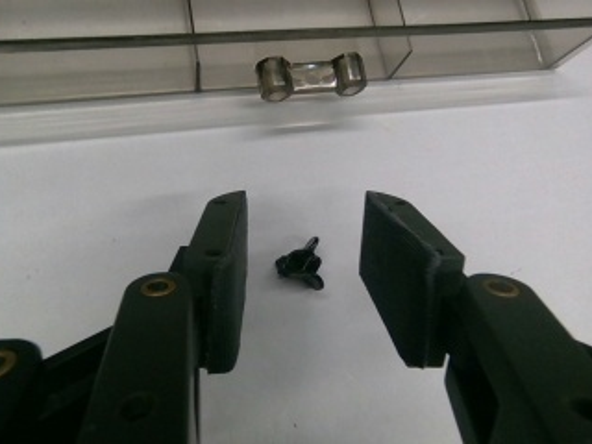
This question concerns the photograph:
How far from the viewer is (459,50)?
14.2cm

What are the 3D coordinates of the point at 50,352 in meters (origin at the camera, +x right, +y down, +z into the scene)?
(-0.068, 0.036, 0.108)

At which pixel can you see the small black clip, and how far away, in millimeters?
(298,267), 122 millimeters

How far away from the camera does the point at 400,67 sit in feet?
0.478

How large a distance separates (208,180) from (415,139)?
0.077m

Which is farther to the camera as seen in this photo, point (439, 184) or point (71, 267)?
point (439, 184)

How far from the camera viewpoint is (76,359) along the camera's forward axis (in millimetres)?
61

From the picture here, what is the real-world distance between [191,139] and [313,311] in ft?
0.227

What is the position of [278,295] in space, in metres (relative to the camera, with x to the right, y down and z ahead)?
(-0.006, 0.023, 0.126)

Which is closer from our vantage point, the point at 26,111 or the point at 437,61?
the point at 26,111

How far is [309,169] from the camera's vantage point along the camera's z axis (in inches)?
5.47

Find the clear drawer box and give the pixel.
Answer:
(71, 71)

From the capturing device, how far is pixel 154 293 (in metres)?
0.067

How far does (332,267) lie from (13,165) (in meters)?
0.104

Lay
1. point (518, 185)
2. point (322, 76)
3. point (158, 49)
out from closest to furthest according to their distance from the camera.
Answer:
point (158, 49)
point (322, 76)
point (518, 185)

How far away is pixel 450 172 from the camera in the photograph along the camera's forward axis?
150 mm

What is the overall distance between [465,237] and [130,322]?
4.73 inches

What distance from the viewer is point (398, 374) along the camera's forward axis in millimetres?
127

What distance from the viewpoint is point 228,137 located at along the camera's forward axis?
13.6 centimetres
